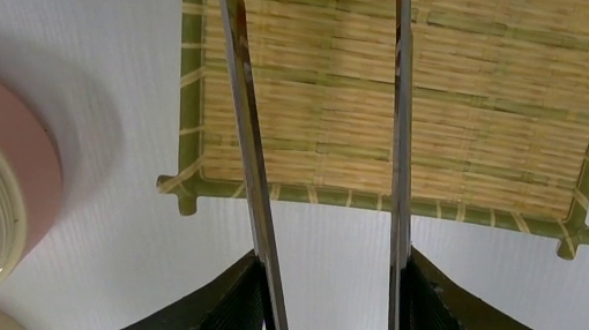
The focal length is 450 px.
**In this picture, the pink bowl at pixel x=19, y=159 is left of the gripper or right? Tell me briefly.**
Left, no doubt.

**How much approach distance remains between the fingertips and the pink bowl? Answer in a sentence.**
The pink bowl is 5.8 cm ahead.

